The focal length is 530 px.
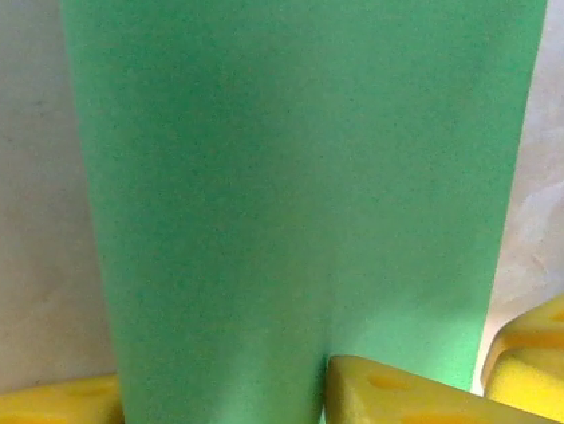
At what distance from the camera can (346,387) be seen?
82 millimetres

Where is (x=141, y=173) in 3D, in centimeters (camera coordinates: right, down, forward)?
(-1.6, -0.4, 6.0)

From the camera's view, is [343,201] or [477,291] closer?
[343,201]

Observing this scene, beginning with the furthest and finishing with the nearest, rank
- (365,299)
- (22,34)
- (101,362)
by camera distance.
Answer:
1. (365,299)
2. (101,362)
3. (22,34)

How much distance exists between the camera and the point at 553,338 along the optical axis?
0.340ft

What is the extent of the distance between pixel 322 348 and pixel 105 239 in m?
0.044

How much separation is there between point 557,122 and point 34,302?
0.286 ft

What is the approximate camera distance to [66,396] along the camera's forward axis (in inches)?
2.75

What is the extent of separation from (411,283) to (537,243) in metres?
0.030

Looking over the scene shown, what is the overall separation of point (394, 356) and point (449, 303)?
0.014 m

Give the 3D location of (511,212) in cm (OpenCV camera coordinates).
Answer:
(4.0, 0.0, 9.8)

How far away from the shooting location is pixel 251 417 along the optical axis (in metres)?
0.079

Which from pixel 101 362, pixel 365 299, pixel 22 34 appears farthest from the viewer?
pixel 365 299

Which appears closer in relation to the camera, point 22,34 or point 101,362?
point 22,34

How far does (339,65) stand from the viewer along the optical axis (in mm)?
71

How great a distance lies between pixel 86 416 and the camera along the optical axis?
0.219 feet

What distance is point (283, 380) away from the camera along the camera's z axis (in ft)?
0.271

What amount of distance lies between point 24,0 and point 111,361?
46 millimetres

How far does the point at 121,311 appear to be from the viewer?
2.56 inches

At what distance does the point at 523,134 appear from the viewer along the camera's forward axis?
0.091 meters

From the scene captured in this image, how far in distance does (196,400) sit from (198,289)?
0.65 inches

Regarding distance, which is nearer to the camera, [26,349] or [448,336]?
[26,349]

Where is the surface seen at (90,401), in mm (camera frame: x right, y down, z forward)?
(-26, 26, 70)
